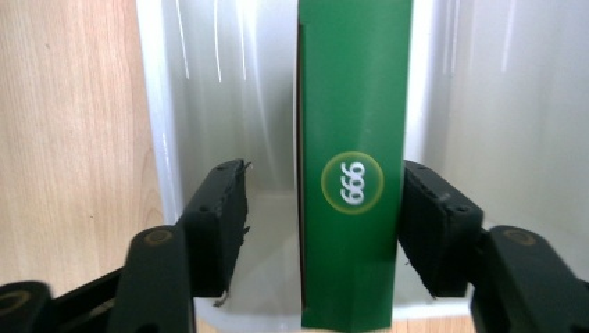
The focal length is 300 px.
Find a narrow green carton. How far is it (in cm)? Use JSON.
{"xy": [352, 65], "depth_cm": 7.3}
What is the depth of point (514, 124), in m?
0.23
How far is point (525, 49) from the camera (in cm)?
21.4
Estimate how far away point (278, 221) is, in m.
0.23
